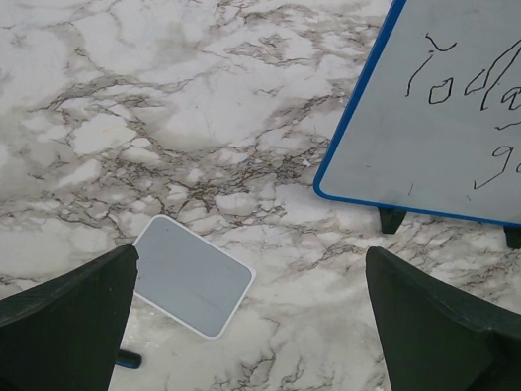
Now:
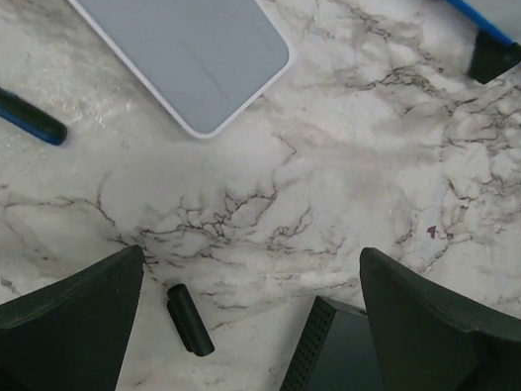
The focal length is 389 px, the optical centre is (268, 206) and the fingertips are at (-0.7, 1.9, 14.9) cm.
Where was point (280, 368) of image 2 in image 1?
out of view
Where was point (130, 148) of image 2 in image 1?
[178, 356]
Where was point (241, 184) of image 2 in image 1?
[250, 356]
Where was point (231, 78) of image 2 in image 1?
[222, 299]
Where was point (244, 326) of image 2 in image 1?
out of view
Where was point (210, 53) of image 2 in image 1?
[206, 290]
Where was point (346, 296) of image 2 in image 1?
out of view
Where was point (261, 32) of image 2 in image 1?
[231, 268]
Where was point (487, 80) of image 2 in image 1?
[395, 230]
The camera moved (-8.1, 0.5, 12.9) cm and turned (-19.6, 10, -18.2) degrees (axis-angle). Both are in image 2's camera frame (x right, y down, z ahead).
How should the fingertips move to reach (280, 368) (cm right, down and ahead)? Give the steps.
In image 1: out of view, so can't triangulate
Depth ≈ 24.2 cm
Right of the camera = (x - centre x) × depth / focal length = (280 - 268) × 24.2 / 389 = 0.7 cm
Down from the camera = (y - centre y) × depth / focal length = (368 - 206) × 24.2 / 389 = 10.1 cm
Offset = (right, down, depth) - fingertips = (0.7, 10.1, 24.2) - (-0.7, 1.9, 14.9) = (1.4, 8.2, 9.3) cm
Would closing now pinch that exact spot? no
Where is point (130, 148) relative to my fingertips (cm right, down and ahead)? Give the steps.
In image 1: (178, 356)
Lens distortion: small
Corrected for the turn = (178, 356) rotated by (19.6, -10, 18.2) degrees = (88, 177)
Disparity in x = 88 - 130 = -42 px
Pixels from centre = 88 - 268 = -180 px
Depth = (focal length × move right - pixels from centre × move ahead) / disparity = (389 × (-8.1) - (-180) × 12.9) / (-42) = (-3150.9 - (-2322)) / (-42) = -828.9 / (-42) = 19.7 cm
Right of the camera = (x - centre x) × depth / focal length = (130 - 268) × 19.7 / 389 = -7.0 cm
Down from the camera = (y - centre y) × depth / focal length = (148 - 206) × 19.7 / 389 = -2.9 cm
Offset = (right, down, depth) - fingertips = (-7.0, -2.9, 19.7) - (-0.7, 1.9, 14.9) = (-6.3, -4.8, 4.8) cm
Would closing now pinch that exact spot? no
